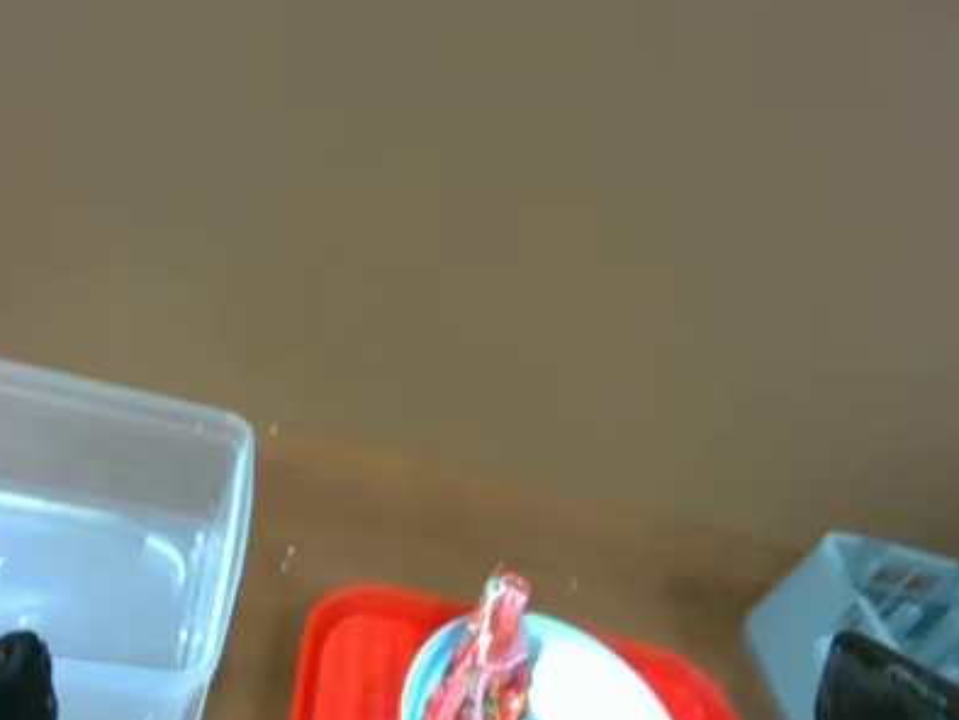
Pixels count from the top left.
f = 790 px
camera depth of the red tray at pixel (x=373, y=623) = 0.509 m
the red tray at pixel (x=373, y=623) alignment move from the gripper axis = 0.045 m left, 0.285 m down
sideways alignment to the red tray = 0.045 m left
